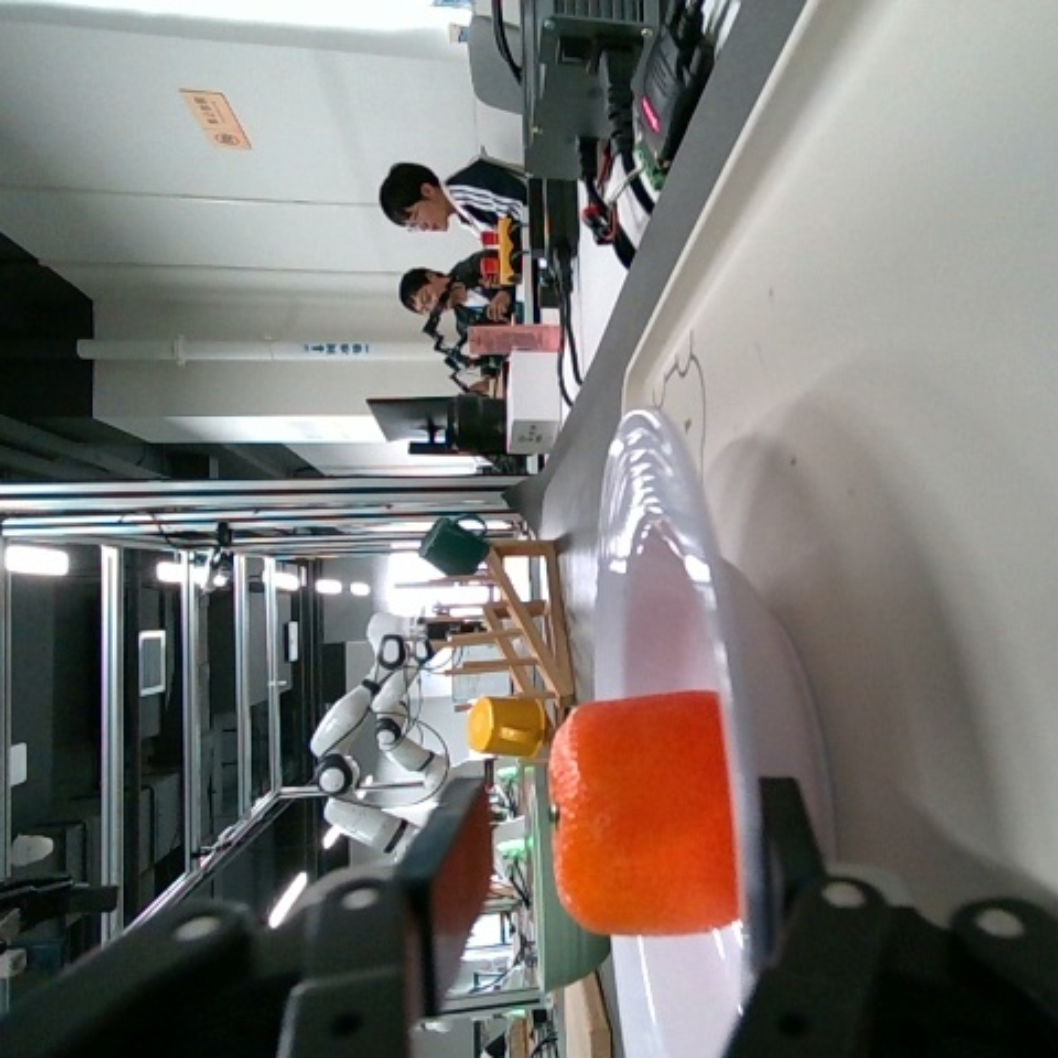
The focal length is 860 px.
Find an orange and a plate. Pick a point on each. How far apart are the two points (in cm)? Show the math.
Orange: at (640, 787), depth ≈ 21.1 cm
Plate: at (684, 622), depth ≈ 28.6 cm
Offset in the image plane ≈ 3.5 cm
Depth offset = 28.6 − 21.1 = 7.5 cm
Distance = √(offset in the image plane² + depth offset²) = √(3.5² + 7.5²) = 8.3 cm
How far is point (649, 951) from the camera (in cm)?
29.2
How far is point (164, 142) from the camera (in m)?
3.570
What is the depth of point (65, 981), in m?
0.101
